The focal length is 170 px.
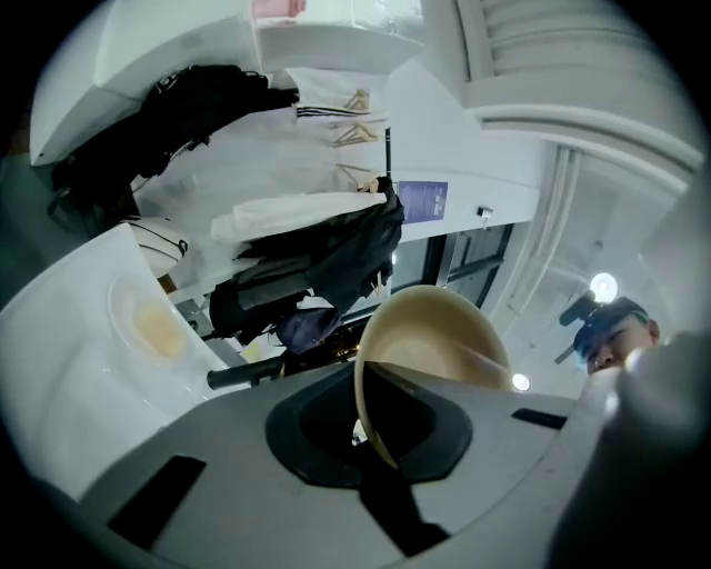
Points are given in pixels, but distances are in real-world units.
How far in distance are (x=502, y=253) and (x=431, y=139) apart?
2.995 metres

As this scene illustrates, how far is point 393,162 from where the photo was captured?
34.76 inches

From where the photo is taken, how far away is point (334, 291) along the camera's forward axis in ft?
2.295

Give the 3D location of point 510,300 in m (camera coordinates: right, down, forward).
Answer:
(3.362, 0.439, 2.973)

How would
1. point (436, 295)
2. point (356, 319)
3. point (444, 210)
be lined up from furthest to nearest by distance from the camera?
point (356, 319) > point (444, 210) > point (436, 295)

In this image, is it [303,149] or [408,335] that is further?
[303,149]

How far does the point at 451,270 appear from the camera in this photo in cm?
246.1

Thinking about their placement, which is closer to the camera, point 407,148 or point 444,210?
point 407,148

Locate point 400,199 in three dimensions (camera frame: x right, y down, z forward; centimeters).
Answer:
(27.2, -53.8, 102.6)

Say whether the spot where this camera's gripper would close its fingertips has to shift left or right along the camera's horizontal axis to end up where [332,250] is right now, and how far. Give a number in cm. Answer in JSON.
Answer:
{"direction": "left", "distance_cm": 10.9}

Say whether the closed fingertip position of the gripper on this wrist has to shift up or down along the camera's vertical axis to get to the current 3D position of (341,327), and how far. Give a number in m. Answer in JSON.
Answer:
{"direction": "down", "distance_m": 0.475}

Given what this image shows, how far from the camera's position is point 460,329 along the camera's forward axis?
0.128m

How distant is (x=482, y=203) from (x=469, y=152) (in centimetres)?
54.0

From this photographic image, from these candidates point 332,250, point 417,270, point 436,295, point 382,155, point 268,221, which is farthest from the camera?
point 417,270

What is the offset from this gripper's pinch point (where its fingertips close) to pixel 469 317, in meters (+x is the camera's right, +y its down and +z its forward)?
(0.084, -0.023, 0.014)

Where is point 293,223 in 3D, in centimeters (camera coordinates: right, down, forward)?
(-22.0, -19.3, 52.8)

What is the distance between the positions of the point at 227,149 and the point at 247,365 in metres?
0.935

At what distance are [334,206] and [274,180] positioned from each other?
0.459 m

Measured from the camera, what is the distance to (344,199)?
57.1cm

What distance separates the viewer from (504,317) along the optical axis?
3147 millimetres

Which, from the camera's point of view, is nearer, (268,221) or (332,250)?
(268,221)

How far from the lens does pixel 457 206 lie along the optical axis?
1.238 metres

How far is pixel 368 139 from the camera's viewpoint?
618 millimetres

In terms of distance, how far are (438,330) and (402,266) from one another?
1.898 meters

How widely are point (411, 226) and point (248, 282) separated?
1.091 metres

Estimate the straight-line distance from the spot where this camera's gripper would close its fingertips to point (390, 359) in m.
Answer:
0.027

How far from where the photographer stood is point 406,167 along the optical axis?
922 millimetres
